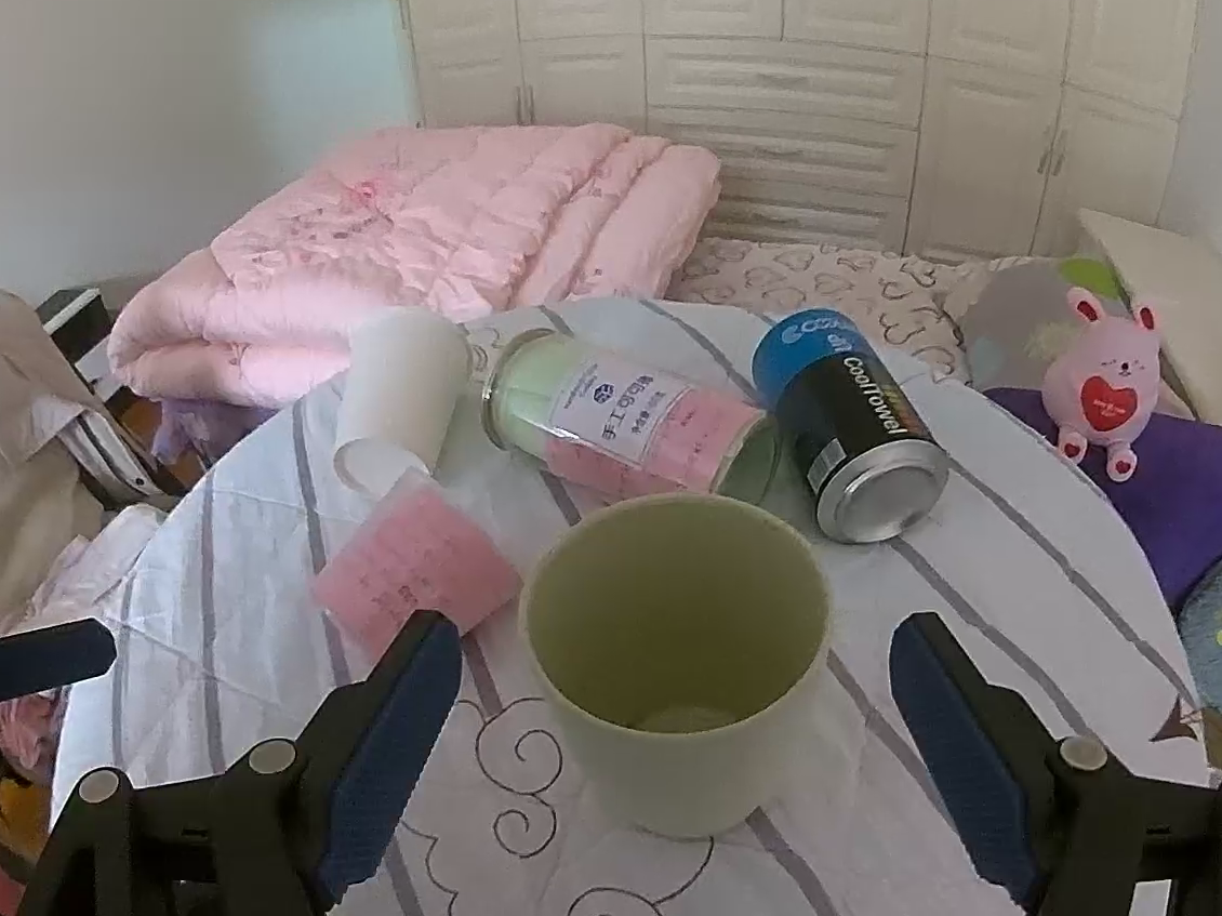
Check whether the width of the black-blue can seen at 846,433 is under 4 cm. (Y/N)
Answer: N.
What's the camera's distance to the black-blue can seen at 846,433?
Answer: 27.4 cm.
